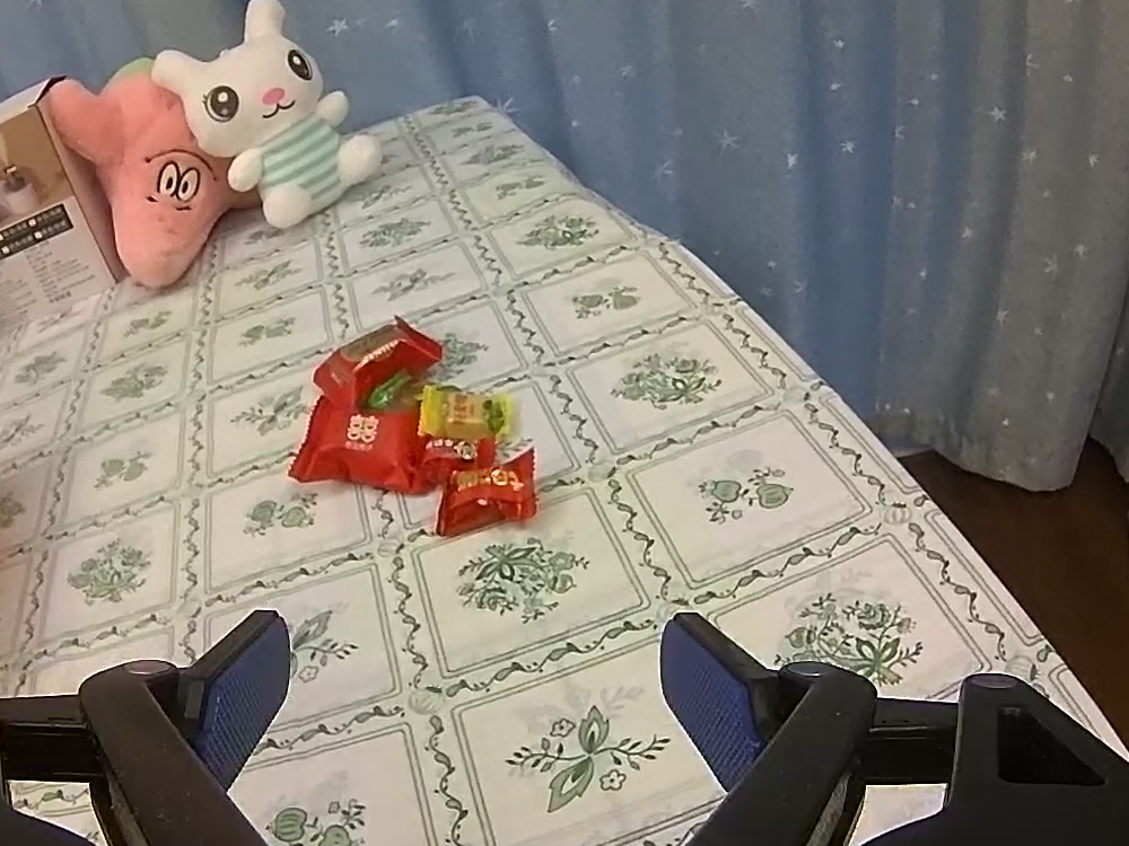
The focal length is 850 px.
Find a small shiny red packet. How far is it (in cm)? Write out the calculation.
Location: (492, 493)
Edges: (440, 504), (533, 483)
Size in pixels = sqrt((533 - 440)^2 + (504 - 483)^2) = 95 px
Real size ≈ 4.2 cm
Distance = focal length * real size / size in pixels = 850 * 4.2 / 95 = 37.6 cm
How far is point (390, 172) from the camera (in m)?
0.736
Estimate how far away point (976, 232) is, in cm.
100.2
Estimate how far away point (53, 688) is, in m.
0.360
